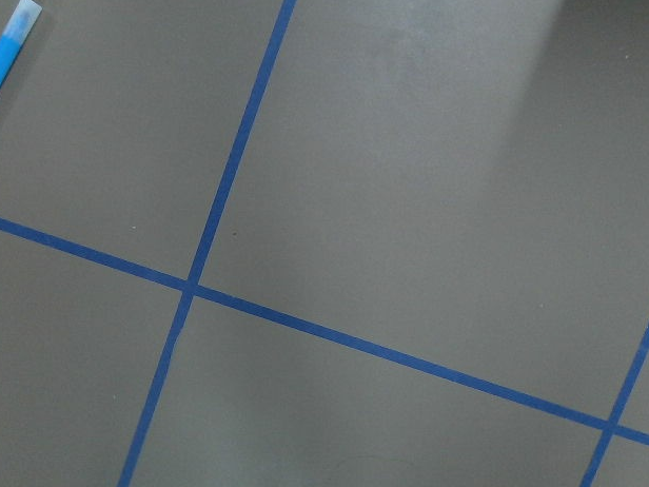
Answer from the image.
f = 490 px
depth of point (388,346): 43.2 cm
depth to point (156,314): 42.2 cm
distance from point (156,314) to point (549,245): 34.8 cm
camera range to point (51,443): 43.1 cm
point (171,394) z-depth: 43.0 cm
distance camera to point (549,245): 42.7 cm
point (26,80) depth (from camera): 39.8 cm
